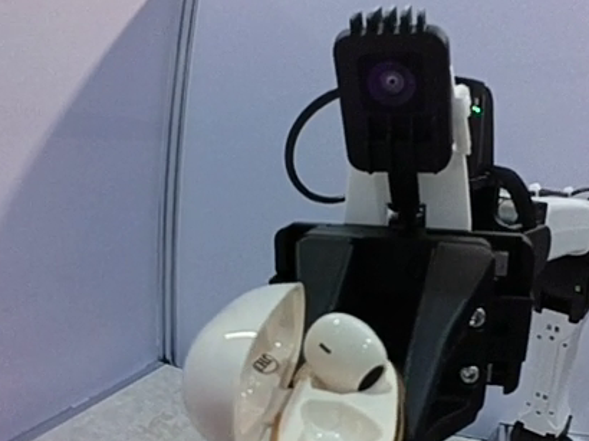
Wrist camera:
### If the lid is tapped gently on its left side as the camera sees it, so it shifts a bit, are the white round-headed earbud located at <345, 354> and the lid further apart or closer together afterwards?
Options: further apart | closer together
closer together

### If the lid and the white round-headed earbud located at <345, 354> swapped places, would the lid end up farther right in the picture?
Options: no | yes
yes

